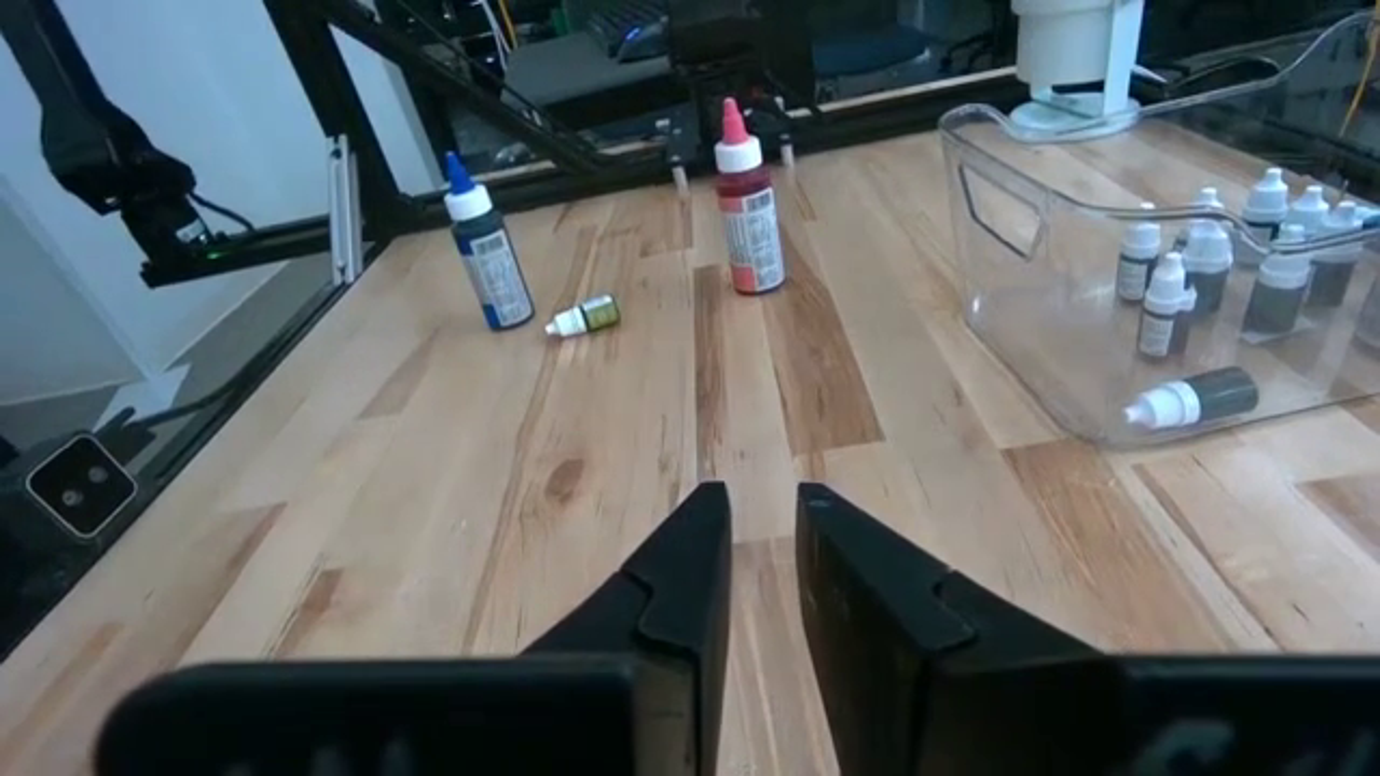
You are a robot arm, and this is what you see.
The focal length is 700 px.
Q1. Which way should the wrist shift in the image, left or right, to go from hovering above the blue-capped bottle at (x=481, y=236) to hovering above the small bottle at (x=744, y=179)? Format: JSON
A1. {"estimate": "right"}

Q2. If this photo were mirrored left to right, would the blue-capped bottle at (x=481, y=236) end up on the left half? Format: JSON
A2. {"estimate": "no"}

